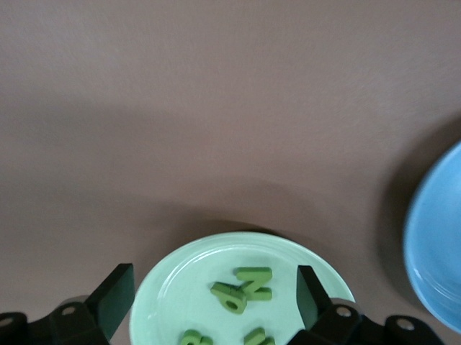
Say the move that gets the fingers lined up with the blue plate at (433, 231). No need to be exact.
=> 0.17 metres right and 0.01 metres up
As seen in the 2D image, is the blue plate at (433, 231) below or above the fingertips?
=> above
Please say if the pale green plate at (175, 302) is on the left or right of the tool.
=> left
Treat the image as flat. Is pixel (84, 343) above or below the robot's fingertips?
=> below
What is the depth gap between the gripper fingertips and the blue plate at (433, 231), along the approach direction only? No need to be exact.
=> 0.06 metres
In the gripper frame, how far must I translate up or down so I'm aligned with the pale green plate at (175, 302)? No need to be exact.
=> 0.06 metres down
